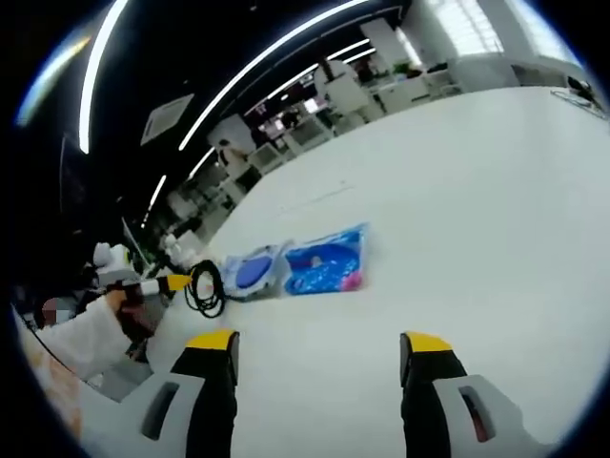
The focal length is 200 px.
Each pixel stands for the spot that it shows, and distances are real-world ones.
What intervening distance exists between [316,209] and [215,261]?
28.0 centimetres

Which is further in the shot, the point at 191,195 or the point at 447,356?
the point at 191,195

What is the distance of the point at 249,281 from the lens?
36.1 cm

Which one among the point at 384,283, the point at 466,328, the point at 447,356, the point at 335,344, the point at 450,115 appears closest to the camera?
the point at 447,356

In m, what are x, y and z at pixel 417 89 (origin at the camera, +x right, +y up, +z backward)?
(1.508, 2.184, -2.070)

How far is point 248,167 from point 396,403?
3.472 m

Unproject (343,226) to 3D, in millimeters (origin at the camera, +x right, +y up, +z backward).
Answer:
(49, 20, -345)

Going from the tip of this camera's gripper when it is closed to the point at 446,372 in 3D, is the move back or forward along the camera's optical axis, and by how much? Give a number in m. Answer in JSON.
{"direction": "back", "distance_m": 0.073}

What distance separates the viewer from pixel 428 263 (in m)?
0.200

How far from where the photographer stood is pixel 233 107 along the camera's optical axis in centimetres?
378.7

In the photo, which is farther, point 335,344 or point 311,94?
point 311,94

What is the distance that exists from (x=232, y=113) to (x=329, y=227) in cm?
497.6

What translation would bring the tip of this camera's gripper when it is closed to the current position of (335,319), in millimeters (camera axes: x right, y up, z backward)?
(13, -38, -92)

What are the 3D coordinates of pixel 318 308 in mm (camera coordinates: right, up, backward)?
(5, -90, -246)

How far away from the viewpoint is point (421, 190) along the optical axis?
29.3 cm

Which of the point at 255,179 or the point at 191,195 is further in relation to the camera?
the point at 191,195

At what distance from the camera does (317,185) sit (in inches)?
21.98

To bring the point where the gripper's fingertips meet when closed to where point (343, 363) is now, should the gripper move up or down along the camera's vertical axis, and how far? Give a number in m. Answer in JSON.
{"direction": "down", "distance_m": 0.070}

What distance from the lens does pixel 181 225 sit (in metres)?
4.313

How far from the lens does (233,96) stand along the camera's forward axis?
3646mm

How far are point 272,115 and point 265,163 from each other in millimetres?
1095

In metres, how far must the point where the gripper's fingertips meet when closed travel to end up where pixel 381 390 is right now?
0.091

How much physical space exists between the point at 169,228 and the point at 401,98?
5.654 m

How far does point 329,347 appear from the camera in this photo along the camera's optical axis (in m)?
0.196

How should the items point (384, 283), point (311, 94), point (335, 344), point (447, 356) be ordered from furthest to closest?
point (311, 94), point (384, 283), point (335, 344), point (447, 356)

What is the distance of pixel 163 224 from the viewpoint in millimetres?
4130

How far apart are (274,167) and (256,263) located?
2763mm
